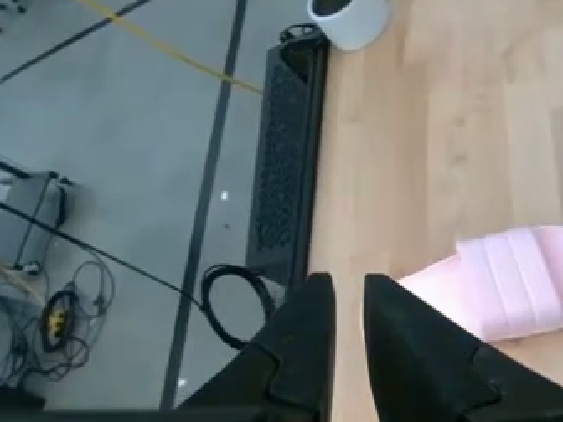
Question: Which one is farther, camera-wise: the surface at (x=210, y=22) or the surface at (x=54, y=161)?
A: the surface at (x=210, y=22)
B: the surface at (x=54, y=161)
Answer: B: the surface at (x=54, y=161)

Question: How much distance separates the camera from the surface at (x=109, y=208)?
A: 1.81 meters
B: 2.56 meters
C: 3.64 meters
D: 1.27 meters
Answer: B: 2.56 meters

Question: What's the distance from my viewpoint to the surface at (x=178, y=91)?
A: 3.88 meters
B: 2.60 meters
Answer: B: 2.60 meters

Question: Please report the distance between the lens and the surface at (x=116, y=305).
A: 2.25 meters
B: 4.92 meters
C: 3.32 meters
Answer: A: 2.25 meters

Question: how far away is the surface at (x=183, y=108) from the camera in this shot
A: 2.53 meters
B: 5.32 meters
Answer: A: 2.53 meters

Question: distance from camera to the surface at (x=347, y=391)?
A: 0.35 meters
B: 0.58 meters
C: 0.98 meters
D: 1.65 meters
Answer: B: 0.58 meters

